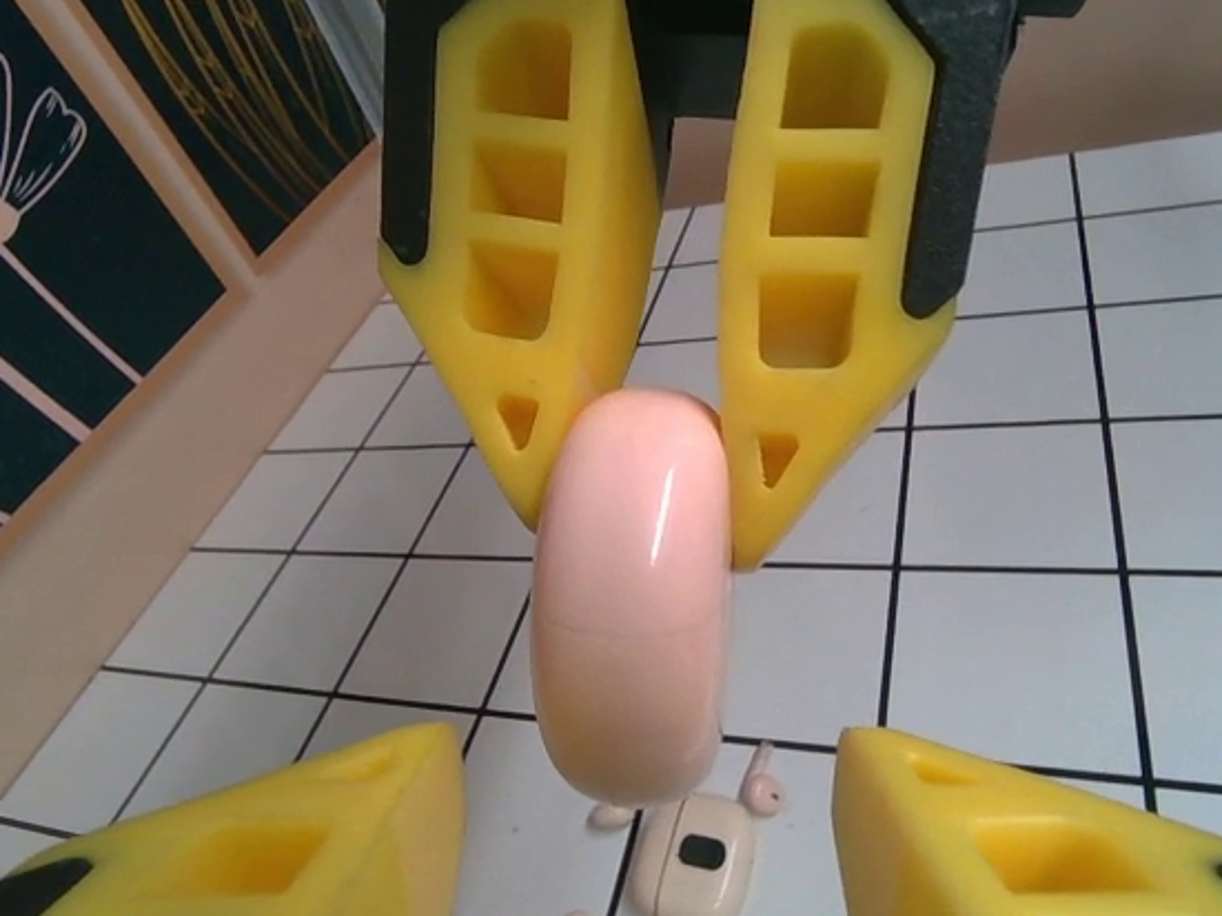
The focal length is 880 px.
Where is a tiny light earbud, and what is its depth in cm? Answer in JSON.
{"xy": [759, 795], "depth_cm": 36.9}
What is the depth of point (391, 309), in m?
0.817
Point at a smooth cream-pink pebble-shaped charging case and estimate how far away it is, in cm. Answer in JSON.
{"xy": [635, 528], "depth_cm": 8.6}
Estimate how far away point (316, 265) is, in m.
0.765
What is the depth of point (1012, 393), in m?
0.497
